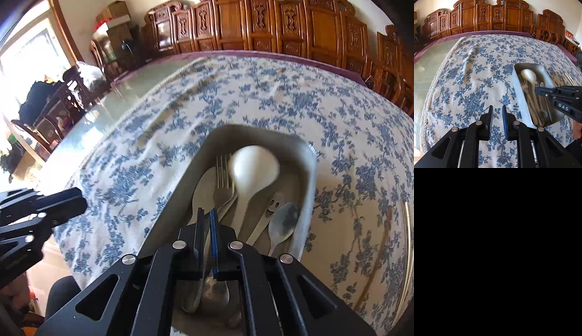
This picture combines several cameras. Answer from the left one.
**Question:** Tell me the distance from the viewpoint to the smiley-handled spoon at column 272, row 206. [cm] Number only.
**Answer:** 16.6

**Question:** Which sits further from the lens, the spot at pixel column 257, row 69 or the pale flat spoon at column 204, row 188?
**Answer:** spot at pixel column 257, row 69

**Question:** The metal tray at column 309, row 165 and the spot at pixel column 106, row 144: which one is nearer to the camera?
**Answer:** metal tray at column 309, row 165

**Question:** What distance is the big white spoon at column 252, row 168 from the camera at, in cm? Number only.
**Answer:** 15.6

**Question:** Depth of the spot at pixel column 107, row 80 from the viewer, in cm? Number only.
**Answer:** 123.8

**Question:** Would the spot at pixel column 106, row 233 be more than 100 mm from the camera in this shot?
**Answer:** Yes

